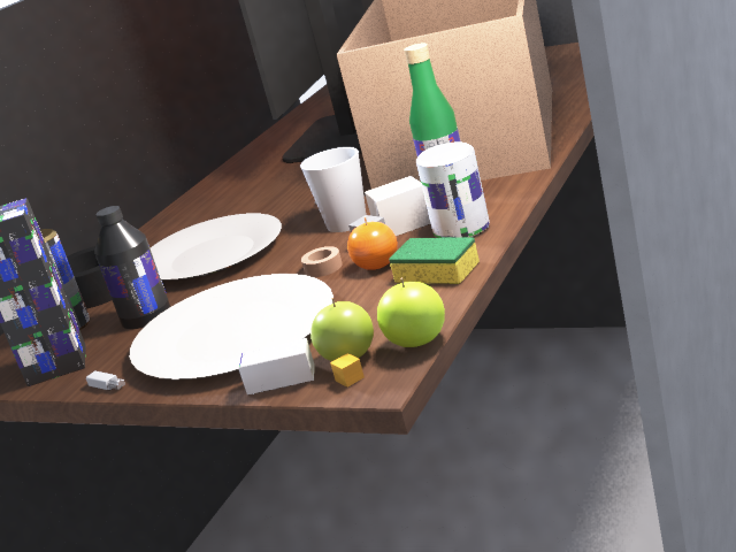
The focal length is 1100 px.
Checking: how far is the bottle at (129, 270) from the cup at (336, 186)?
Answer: Straight line: 0.30 metres.
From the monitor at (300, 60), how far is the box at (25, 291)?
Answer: Roughly 0.69 metres.
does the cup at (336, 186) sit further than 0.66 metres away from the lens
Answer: Yes.
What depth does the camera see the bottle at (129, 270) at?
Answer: About 1.36 metres from the camera.
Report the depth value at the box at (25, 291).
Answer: Its depth is about 1.27 metres.
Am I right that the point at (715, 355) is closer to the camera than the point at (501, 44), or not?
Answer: Yes.
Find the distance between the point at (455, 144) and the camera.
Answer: About 1.40 metres.
